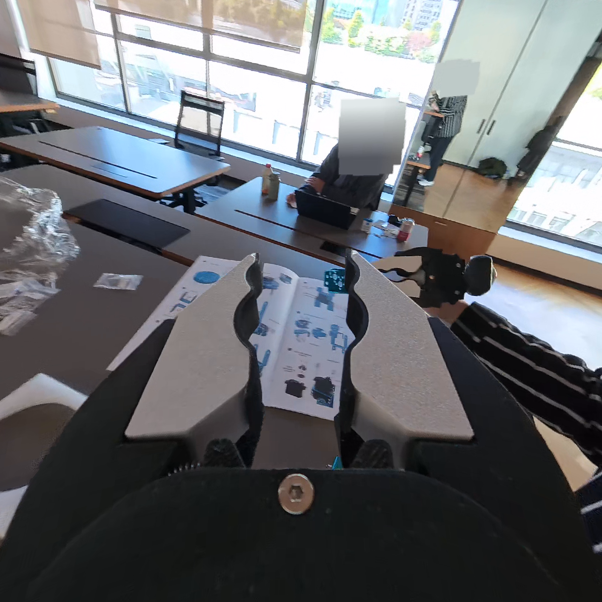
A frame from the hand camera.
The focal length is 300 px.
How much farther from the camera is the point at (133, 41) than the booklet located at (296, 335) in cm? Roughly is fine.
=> 290 cm
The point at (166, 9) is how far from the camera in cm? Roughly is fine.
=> 307 cm
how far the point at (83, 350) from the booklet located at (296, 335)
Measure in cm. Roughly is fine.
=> 29 cm
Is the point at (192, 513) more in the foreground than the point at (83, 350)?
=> yes
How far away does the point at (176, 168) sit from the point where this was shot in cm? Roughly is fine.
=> 196 cm
